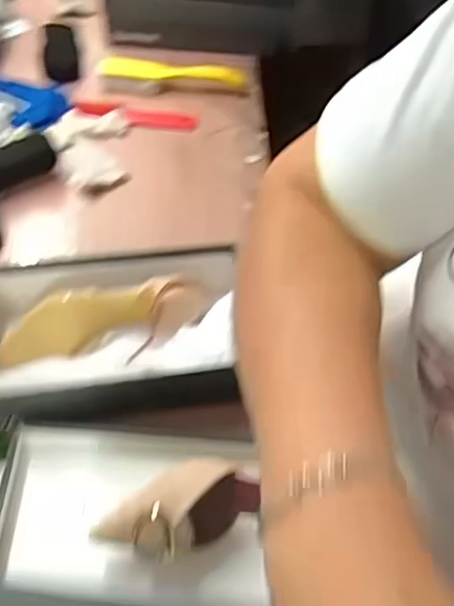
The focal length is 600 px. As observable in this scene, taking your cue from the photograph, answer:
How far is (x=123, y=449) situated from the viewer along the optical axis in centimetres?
62.1

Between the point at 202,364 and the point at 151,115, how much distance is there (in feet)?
1.593

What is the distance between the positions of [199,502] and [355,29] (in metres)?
1.253

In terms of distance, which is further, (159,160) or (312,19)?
(312,19)

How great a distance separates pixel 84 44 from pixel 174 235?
420 mm

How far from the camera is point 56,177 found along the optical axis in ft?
2.756

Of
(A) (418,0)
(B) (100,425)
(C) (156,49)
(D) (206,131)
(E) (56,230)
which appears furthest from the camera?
(A) (418,0)

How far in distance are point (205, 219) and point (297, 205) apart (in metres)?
0.540

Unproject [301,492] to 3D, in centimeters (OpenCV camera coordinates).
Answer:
(2.6, 6.7, 21.5)

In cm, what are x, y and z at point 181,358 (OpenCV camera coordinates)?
(-4.6, 5.5, 59.9)

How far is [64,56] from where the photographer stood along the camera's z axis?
941 millimetres

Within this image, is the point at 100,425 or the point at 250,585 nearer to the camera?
the point at 250,585

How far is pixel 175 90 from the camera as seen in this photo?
3.112 feet

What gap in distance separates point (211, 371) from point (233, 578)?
0.617 ft

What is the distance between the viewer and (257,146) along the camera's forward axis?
90.6cm

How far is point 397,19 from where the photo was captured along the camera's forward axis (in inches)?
55.08

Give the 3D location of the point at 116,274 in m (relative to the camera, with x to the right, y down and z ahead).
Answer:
(-0.126, -0.033, 0.682)

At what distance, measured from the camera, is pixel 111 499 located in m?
0.598

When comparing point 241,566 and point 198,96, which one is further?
point 198,96

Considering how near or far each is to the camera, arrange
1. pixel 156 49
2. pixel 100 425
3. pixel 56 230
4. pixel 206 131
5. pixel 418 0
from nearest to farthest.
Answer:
pixel 100 425 → pixel 56 230 → pixel 206 131 → pixel 156 49 → pixel 418 0

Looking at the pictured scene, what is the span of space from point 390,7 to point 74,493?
1.275m

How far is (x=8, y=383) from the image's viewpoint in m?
0.572

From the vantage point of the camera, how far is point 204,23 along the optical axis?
1.007m
